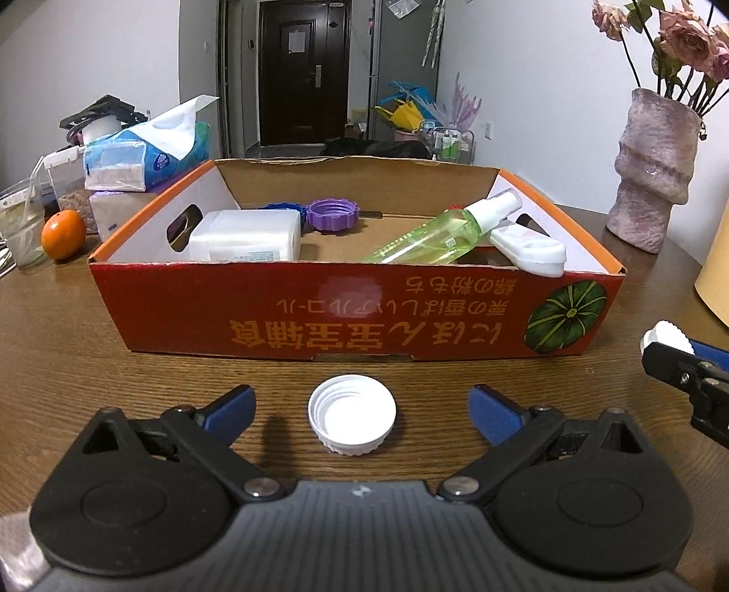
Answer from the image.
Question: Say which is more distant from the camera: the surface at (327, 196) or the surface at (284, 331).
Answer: The surface at (327, 196).

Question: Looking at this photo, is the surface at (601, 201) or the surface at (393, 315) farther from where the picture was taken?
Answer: The surface at (601, 201).

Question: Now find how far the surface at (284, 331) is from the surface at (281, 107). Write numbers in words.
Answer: Four hundred fifty-three centimetres.

